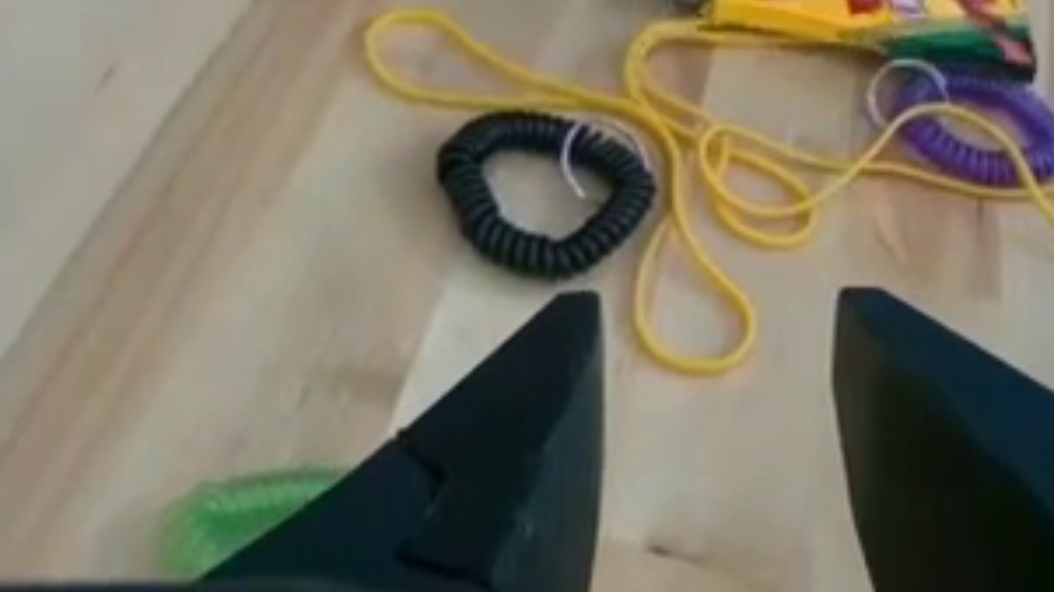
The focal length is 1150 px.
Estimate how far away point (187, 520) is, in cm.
20.5
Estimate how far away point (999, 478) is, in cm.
7.1
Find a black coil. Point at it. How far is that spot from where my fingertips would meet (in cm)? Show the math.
Where the fingertips would meet: at (748, 363), depth ≈ 10.9 cm
Black coil: at (527, 253), depth ≈ 26.2 cm
Ahead = object depth − fingertip depth = 26.2 − 10.9 = 15.3 cm
Right of the fingertips ≈ -3.6 cm
Down from the fingertips ≈ 0.1 cm
Distance = √(ahead² + right² + down²) = √(15.3² + (-3.6)² + 0.1²) = 15.7 cm
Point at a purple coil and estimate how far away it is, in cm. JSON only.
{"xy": [996, 96], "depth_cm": 34.7}
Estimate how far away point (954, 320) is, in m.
0.284
